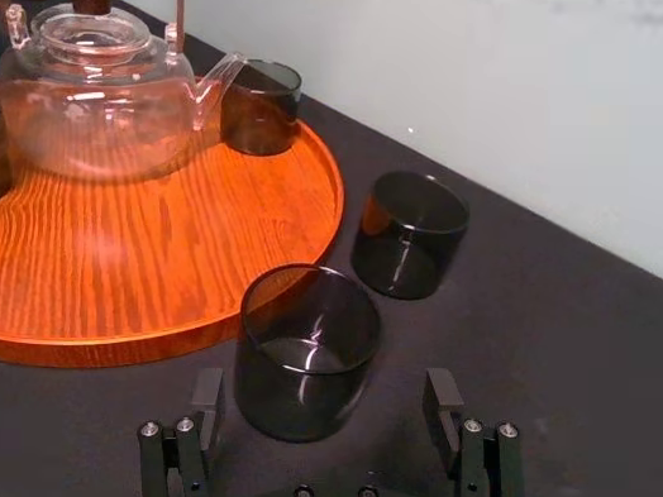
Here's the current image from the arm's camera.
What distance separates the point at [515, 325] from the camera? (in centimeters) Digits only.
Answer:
32.9
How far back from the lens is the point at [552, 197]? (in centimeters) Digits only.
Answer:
44.7
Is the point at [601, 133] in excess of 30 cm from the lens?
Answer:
yes
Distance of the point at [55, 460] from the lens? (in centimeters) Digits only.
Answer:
20.8
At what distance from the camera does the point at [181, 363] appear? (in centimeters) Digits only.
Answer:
25.7
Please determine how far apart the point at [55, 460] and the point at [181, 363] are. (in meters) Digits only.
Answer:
0.070
